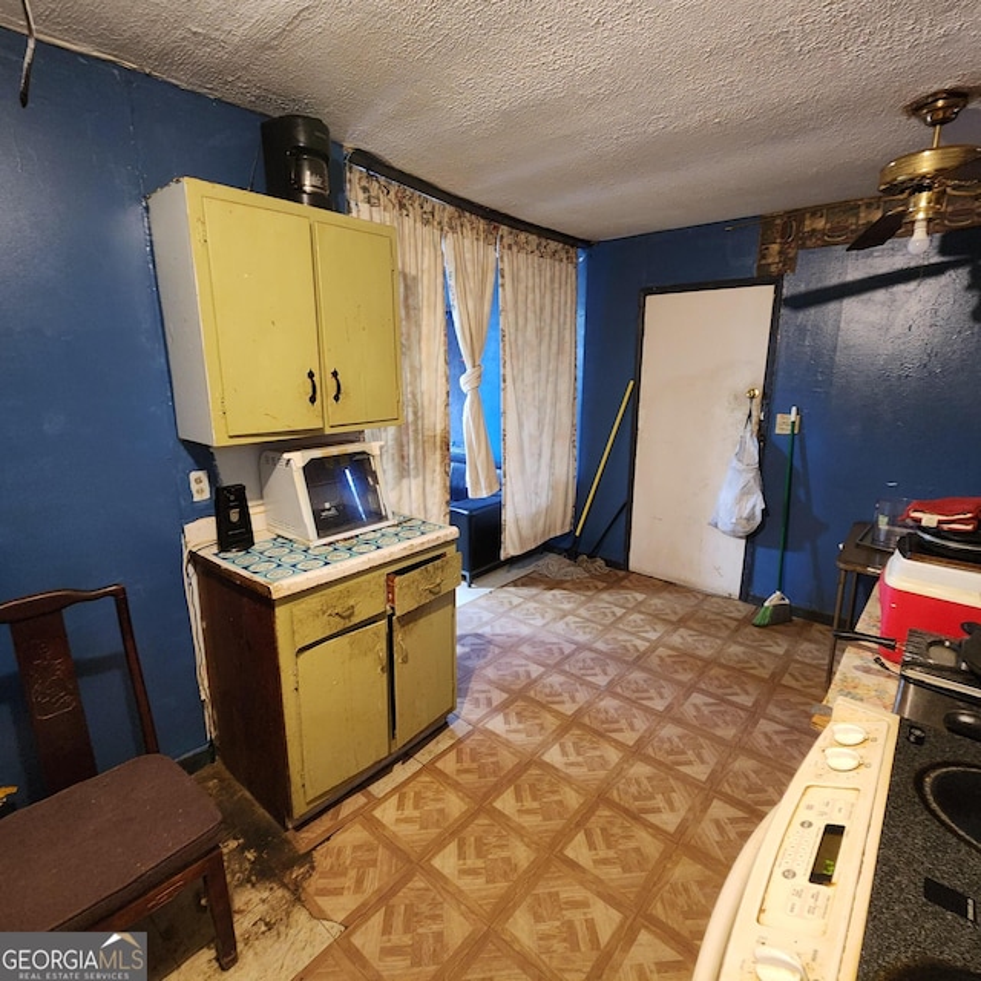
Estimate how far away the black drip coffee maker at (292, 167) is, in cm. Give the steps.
Opposite edges: (296, 114), (296, 203)
Physical size ≈ 29.7 cm
Apparent size = 203 − 114 = 89 px
Focal length ≈ 530 px
Depth = focal length × physical size / apparent size = 530 × 29.7 / 89 = 176.9 cm
